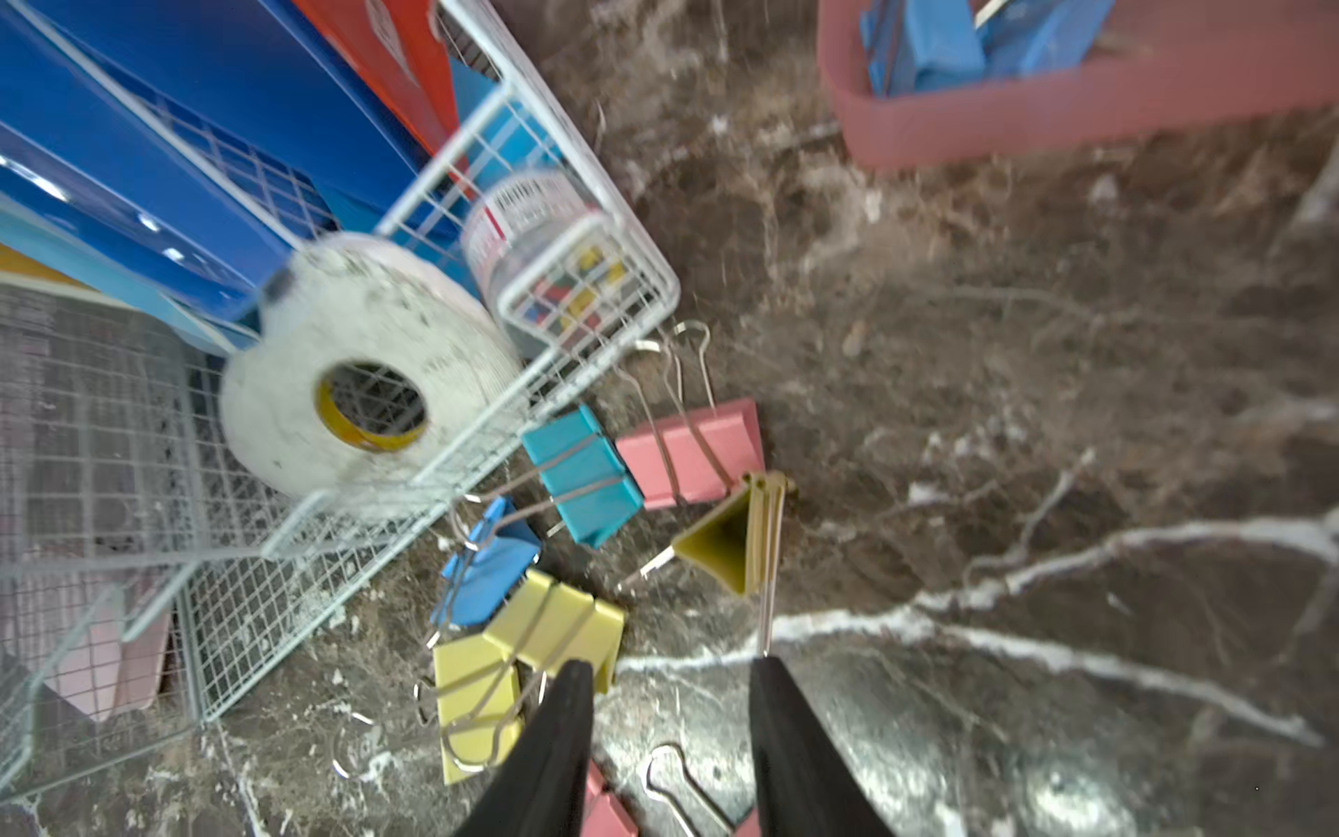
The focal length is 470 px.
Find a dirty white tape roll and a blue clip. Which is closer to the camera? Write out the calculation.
Dirty white tape roll: at (365, 306), depth ≈ 17.0 cm
Blue clip: at (481, 573), depth ≈ 20.6 cm
Comparison: 17.0 < 20.6
Answer: dirty white tape roll
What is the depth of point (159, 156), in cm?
14.8
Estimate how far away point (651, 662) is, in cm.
19.1
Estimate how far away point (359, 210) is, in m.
0.212
